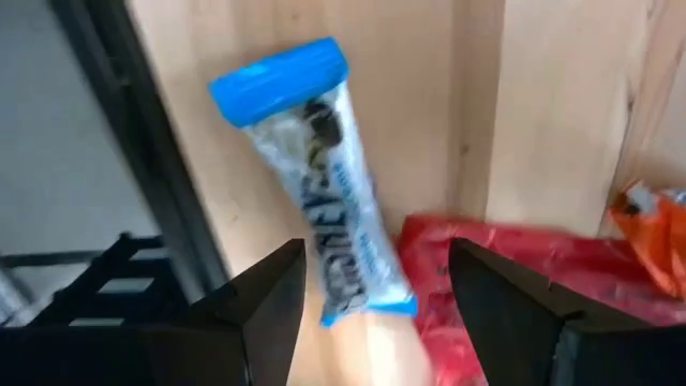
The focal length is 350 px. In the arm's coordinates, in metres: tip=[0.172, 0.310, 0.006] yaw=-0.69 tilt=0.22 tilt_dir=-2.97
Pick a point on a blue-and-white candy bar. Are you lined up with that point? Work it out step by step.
Blue-and-white candy bar: pixel (323, 204)
Spot straight below the gripper: (383, 252)
Error right in the picture ≈ -0.017 m
Error up in the picture ≈ 0.018 m
Picture right, in the arm's axes = (cos(yaw), sin(yaw)) = (cos(-0.69), sin(-0.69)) = (0.771, -0.637)
Picture up, in the arm's axes = (-sin(yaw), cos(yaw)) = (0.637, 0.771)
Move = error right × picture right + error up × picture up = -0.017 × (0.771, -0.637) + 0.018 × (0.637, 0.771) = (-0.002, 0.025) m
New position = tip + move = (0.172, 0.310) + (-0.002, 0.025) = (0.170, 0.335) m
Distance to move = √((-0.002)² + 0.025²) = 0.025 m
Lined up (within 0.02 m)? 0.025 ≥ 0.02, so no
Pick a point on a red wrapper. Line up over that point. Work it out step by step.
Red wrapper: pixel (547, 253)
Spot straight below the gripper: (383, 252)
Error right in the picture ≈ 0.054 m
Error up in the picture ≈ -0.004 m
Picture right, in the arm's axes = (cos(yaw), sin(yaw)) = (cos(-0.69), sin(-0.69)) = (0.771, -0.637)
Picture up, in the arm's axes = (-sin(yaw), cos(yaw)) = (0.637, 0.771)
Move = error right × picture right + error up × picture up = 0.054 × (0.771, -0.637) + (-0.004) × (0.637, 0.771) = (0.039, -0.037) m
New position = tip + move = (0.172, 0.310) + (0.039, -0.037) = (0.211, 0.273) m
Distance to move = √(0.039² + (-0.037)²) = 0.054 m
Lined up already (within 0.02 m)? 0.054 ≥ 0.02, so no
